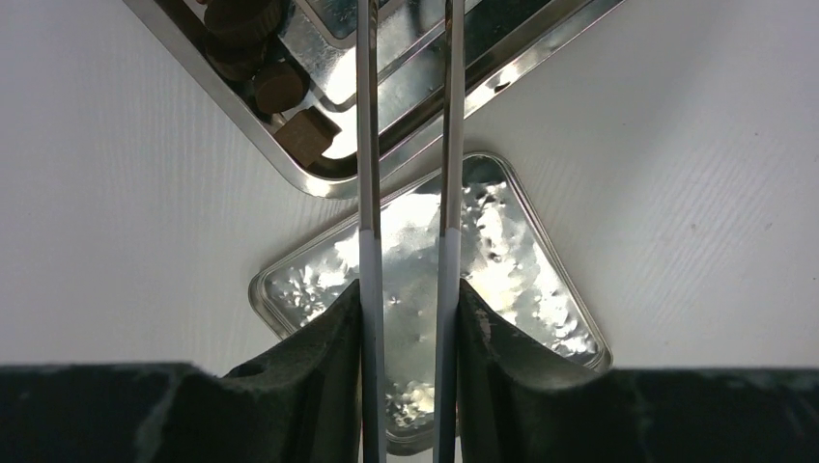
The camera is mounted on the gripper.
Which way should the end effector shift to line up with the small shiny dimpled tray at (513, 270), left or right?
right

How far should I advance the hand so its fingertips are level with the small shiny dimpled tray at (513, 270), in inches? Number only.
2.6

